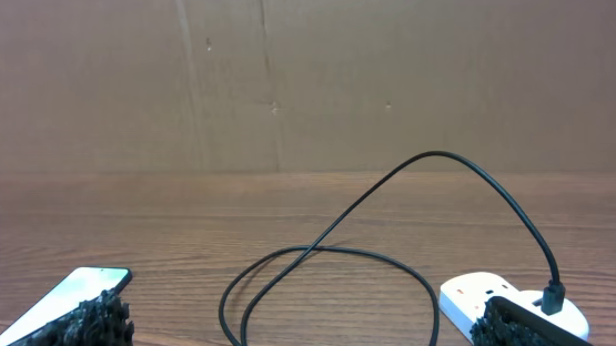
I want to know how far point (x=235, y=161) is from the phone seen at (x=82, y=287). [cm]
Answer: The real-world distance between point (x=235, y=161) and the phone seen at (x=82, y=287) is approximately 34.0 centimetres.
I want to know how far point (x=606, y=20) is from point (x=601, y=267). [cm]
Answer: The real-world distance between point (x=606, y=20) and point (x=601, y=267) is approximately 34.4 centimetres.
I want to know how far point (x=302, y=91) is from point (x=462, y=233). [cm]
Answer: The real-world distance between point (x=302, y=91) and point (x=462, y=233) is approximately 33.0 centimetres.
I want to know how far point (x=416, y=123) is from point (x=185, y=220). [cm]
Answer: The real-world distance between point (x=416, y=123) and point (x=185, y=220) is approximately 38.9 centimetres.
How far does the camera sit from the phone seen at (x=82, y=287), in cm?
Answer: The distance from the camera to the phone seen at (x=82, y=287) is 38.9 centimetres.
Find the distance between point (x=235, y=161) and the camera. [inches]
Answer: The distance from the camera to point (x=235, y=161) is 26.5 inches.
